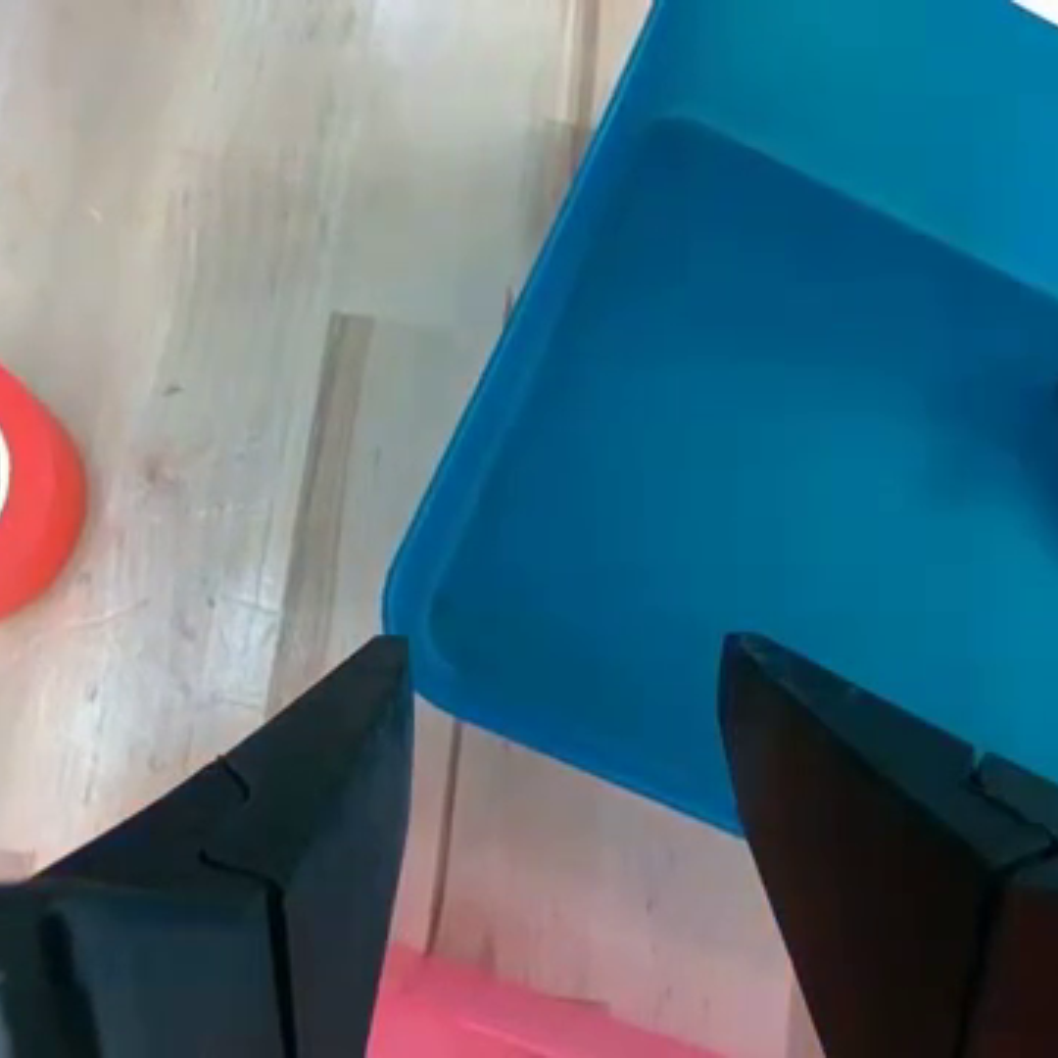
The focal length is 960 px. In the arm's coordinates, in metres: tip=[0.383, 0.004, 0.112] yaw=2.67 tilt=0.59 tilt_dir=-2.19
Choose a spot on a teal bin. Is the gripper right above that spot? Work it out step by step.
Teal bin: pixel (909, 207)
Spot straight below the gripper: (492, 715)
Gap right in the image ~ 0.113 m
Gap up in the image ~ 0.136 m
Image right, in the arm's axes = (cos(yaw), sin(yaw)) = (cos(2.67), sin(2.67)) = (-0.891, 0.454)
Image up, in the arm's axes = (-sin(yaw), cos(yaw)) = (-0.454, -0.891)
Move = gap right * image right + gap up * image up = 0.113 * (-0.891, 0.454) + 0.136 * (-0.454, -0.891) = (-0.162, -0.070) m
Target = tip + move = (0.383, 0.004) + (-0.162, -0.070) = (0.221, -0.066) m
Length of the move = sqrt((-0.162)**2 + (-0.070)**2) = 0.176 m
Lined up (within 0.02 m)? 0.176 >= 0.02, so no
